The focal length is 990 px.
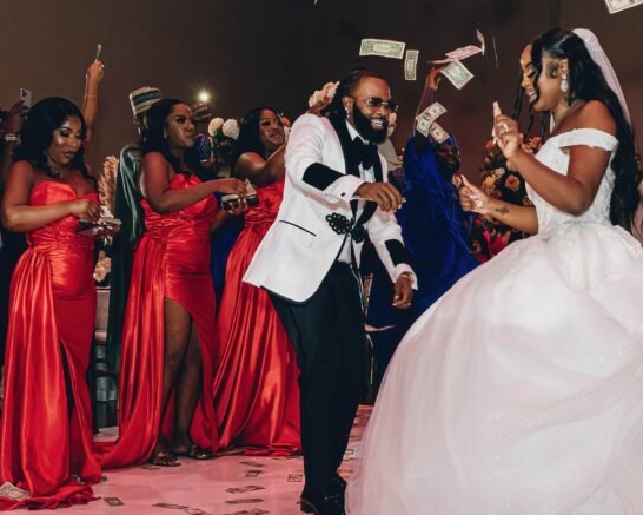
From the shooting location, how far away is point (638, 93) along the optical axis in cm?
1294

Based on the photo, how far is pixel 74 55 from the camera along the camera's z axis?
1108 cm

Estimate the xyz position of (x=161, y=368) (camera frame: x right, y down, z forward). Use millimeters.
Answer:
(-738, 517, 4648)

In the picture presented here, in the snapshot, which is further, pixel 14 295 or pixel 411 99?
pixel 411 99

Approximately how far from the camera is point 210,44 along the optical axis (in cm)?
1292

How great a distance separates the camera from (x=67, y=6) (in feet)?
36.1

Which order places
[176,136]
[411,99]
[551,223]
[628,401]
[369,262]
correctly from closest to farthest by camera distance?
[628,401], [551,223], [176,136], [369,262], [411,99]

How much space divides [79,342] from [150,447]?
71 centimetres

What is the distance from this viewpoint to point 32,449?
154 inches

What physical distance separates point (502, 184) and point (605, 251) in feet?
9.67

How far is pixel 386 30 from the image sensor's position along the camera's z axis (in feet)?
46.8

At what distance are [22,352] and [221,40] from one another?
9.64 m

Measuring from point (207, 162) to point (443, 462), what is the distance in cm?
288

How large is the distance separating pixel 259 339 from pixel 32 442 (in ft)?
5.03

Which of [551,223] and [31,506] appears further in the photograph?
[31,506]

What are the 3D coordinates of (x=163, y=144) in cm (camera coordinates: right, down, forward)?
(-73, -52, 471)

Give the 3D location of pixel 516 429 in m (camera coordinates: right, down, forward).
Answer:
(0.50, 0.44, 2.51)

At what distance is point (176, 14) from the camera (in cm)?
1240

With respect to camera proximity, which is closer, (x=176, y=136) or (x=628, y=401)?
(x=628, y=401)

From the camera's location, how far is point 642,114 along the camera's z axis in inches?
510

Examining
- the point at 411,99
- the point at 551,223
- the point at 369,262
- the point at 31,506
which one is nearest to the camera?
the point at 551,223

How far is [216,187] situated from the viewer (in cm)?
438

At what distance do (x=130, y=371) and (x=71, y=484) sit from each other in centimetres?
82
